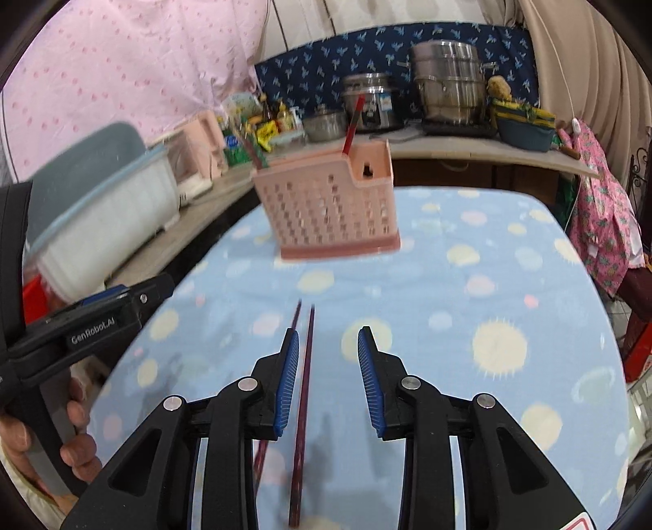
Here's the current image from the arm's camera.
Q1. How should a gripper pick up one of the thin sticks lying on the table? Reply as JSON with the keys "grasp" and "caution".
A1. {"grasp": "close the jaws across the stick near its middle", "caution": "use light force so it does not roll or slip"}

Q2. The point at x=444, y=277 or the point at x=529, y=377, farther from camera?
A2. The point at x=444, y=277

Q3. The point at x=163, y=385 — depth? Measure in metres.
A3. 0.250 m

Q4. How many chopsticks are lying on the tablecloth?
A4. Two

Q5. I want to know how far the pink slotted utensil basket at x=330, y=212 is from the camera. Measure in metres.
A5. 0.324 m

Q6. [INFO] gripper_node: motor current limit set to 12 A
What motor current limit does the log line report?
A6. 12 A

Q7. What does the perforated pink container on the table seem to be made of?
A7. Plastic

